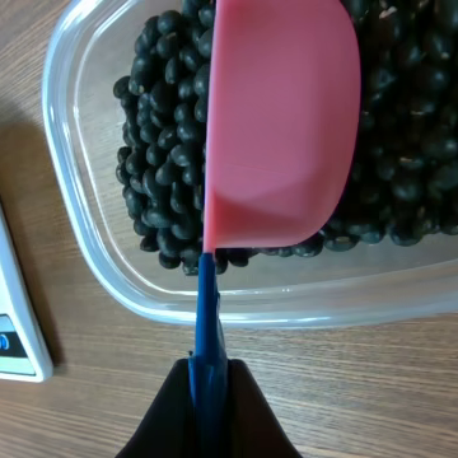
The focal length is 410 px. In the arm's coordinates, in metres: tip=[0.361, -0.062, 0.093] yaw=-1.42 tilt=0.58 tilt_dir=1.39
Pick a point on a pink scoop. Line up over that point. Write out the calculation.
Pink scoop: pixel (285, 59)
Where the gripper would land: (269, 324)
Error right in the image ~ 0.002 m
Error up in the image ~ 0.073 m
Image right, in the arm's axes = (cos(yaw), sin(yaw)) = (cos(-1.42), sin(-1.42)) = (0.150, -0.989)
Image up, in the arm's axes = (-sin(yaw), cos(yaw)) = (0.989, 0.150)
Move = error right * image right + error up * image up = 0.002 * (0.150, -0.989) + 0.073 * (0.989, 0.150) = (0.072, 0.009) m
Target = tip + move = (0.361, -0.062) + (0.072, 0.009) = (0.433, -0.053) m
Distance to move = sqrt(0.072**2 + 0.009**2) = 0.073 m
Lined up before moving (within 0.02 m)? 0.073 >= 0.02, so no
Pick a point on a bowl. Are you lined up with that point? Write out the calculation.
Bowl: pixel (378, 284)
Where the gripper would land: (269, 324)
Error right in the image ~ 0.028 m
Error up in the image ~ 0.018 m
Image right, in the arm's axes = (cos(yaw), sin(yaw)) = (cos(-1.42), sin(-1.42)) = (0.150, -0.989)
Image up, in the arm's axes = (-sin(yaw), cos(yaw)) = (0.989, 0.150)
Move = error right * image right + error up * image up = 0.028 * (0.150, -0.989) + 0.018 * (0.989, 0.150) = (0.022, -0.025) m
Target = tip + move = (0.361, -0.062) + (0.022, -0.025) = (0.383, -0.087) m
Distance to move = sqrt(0.022**2 + (-0.025)**2) = 0.033 m
Lined up (within 0.02 m)? 0.033 >= 0.02, so no
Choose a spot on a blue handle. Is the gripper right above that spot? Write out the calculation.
Blue handle: pixel (209, 360)
Where the gripper would land: (269, 324)
Error right in the image ~ 0.007 m (measured parallel to the ground, though from here the point appears left of the landing spot)
Error up in the image ~ 0.015 m (measured parallel to the ground, though from here the point appears below the landing spot)
Image right, in the arm's axes = (cos(yaw), sin(yaw)) = (cos(-1.42), sin(-1.42)) = (0.150, -0.989)
Image up, in the arm's axes = (-sin(yaw), cos(yaw)) = (0.989, 0.150)
Move = error right * image right + error up * image up = 0.007 * (0.150, -0.989) + 0.015 * (0.989, 0.150) = (0.016, -0.005) m
Target = tip + move = (0.361, -0.062) + (0.016, -0.005) = (0.377, -0.067) m
Distance to move = sqrt(0.016**2 + (-0.005)**2) = 0.017 m
Lined up (within 0.02 m)? 0.017 < 0.02, so yes
